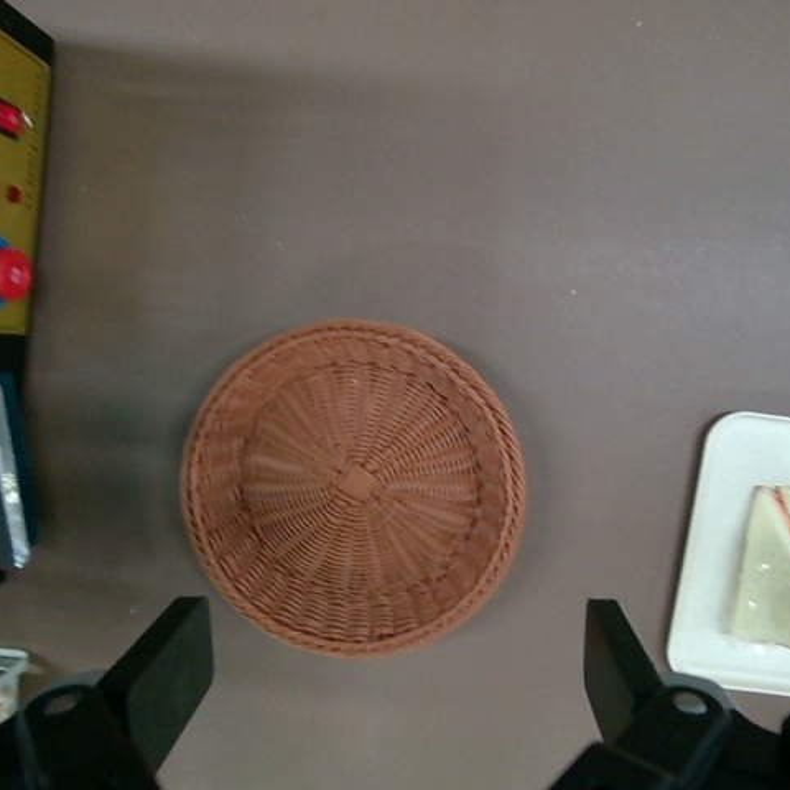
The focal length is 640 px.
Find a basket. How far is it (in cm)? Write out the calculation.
Position in the image: (356, 481)
Opposite edges: (181, 488), (524, 488)
Span in the image = 524 − 181 = 343 px
Physical span ≈ 29.1 cm
Depth = focal length × physical span / span in the image = 640 × 29.1 / 343 = 54.3 cm
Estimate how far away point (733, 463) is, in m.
0.584
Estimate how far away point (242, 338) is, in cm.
57.8
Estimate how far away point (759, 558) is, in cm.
59.0
